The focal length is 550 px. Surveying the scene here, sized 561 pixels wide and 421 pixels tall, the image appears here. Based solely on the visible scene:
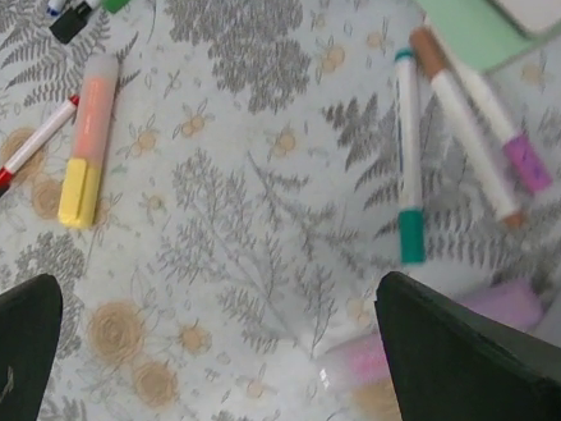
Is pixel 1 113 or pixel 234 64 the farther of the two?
pixel 1 113

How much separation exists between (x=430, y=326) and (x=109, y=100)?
12.00 inches

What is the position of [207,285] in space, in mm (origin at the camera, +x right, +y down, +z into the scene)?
(-46, 47, 340)

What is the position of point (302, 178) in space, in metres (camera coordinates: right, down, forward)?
(0.012, -0.019, 0.338)

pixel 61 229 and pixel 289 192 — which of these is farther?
pixel 61 229

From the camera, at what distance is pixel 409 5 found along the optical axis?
34.0 cm

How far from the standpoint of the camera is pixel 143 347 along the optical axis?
1.124 feet

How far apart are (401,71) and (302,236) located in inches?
4.34

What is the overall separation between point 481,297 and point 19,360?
24.4cm

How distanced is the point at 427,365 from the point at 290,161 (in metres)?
0.233

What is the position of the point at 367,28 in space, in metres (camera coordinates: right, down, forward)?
(0.051, -0.110, 0.343)

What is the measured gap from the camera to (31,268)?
36.7 centimetres

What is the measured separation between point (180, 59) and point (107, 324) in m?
0.182

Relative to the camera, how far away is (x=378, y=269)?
32.1cm

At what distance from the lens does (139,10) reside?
1.240 feet

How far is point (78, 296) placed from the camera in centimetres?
35.7

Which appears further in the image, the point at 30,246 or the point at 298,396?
the point at 30,246

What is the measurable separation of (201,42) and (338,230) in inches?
6.08

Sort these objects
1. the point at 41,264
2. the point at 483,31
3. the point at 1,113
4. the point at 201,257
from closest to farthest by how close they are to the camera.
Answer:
the point at 483,31 < the point at 201,257 < the point at 41,264 < the point at 1,113

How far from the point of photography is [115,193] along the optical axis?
0.362 metres

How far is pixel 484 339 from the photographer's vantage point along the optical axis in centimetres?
9.8

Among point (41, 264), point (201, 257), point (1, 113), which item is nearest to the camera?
point (201, 257)

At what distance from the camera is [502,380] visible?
0.284ft
